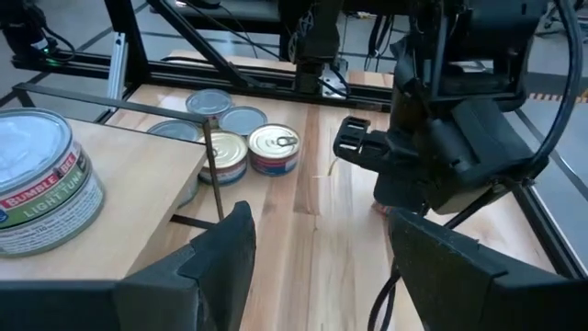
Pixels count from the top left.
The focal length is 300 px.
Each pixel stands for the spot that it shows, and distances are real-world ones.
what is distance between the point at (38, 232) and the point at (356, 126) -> 311 millimeters
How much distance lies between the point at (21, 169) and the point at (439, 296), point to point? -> 234 millimeters
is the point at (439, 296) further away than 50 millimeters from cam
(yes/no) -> yes
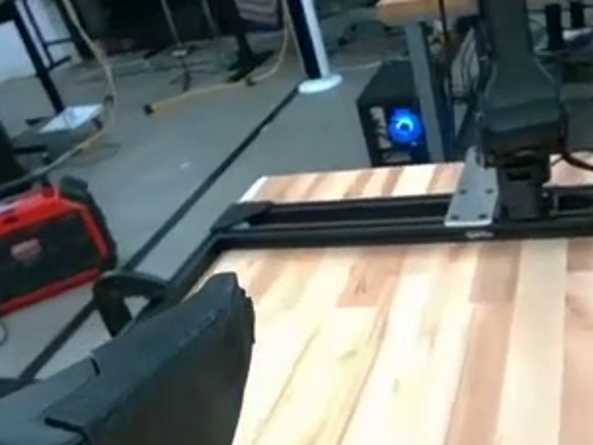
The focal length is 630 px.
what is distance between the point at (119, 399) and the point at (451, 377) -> 468 millimeters
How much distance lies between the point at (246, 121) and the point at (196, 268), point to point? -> 3242 millimeters
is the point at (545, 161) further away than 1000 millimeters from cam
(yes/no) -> no
